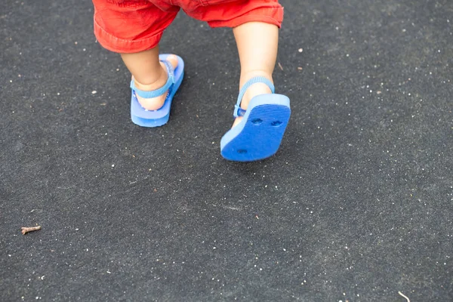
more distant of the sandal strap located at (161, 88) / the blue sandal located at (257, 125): The sandal strap.
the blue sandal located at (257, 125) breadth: 7.1 centimetres.
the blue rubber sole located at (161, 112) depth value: 110.2 centimetres.
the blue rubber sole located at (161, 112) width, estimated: 6.4 centimetres.
